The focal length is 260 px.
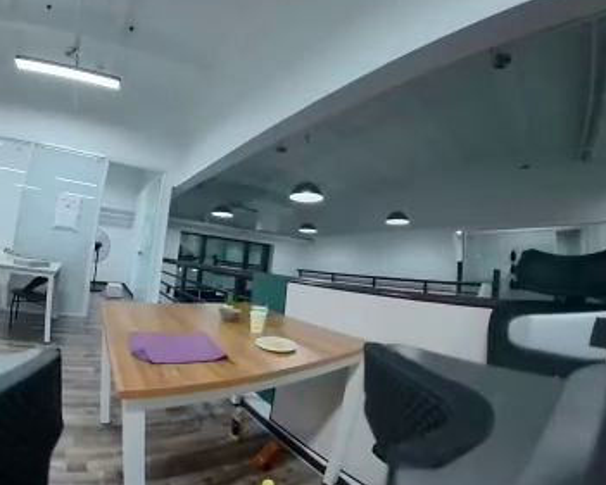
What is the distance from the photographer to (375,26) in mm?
1344

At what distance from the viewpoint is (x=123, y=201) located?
4024mm

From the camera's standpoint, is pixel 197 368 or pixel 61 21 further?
pixel 61 21

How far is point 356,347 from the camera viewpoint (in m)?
1.070

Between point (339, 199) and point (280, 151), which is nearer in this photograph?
point (280, 151)

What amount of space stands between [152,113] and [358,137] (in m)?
3.401

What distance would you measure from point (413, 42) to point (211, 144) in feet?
7.997

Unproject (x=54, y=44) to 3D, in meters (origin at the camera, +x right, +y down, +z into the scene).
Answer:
(-2.847, -2.522, 1.672)

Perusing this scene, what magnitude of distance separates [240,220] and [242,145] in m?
3.629

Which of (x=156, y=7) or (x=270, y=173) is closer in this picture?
(x=156, y=7)

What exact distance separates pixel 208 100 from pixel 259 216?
10.664ft

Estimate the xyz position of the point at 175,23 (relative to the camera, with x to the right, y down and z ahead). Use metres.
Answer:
(-1.315, -2.624, 2.196)

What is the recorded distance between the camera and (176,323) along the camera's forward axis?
3.358ft

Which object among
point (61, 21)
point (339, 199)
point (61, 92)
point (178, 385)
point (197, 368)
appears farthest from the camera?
point (339, 199)

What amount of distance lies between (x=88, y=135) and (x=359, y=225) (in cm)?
598.8

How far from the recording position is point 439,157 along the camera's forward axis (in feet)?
15.715

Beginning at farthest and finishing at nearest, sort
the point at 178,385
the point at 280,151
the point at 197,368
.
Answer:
the point at 280,151
the point at 197,368
the point at 178,385

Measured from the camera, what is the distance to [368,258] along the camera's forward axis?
677.6 centimetres

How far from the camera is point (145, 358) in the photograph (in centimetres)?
61.3

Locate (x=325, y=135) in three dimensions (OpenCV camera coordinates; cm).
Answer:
(43.2, -176.4, 423.6)

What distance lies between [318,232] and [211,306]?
5.185 m

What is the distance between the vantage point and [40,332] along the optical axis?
1.788 meters

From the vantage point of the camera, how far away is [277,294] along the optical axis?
166.9 centimetres
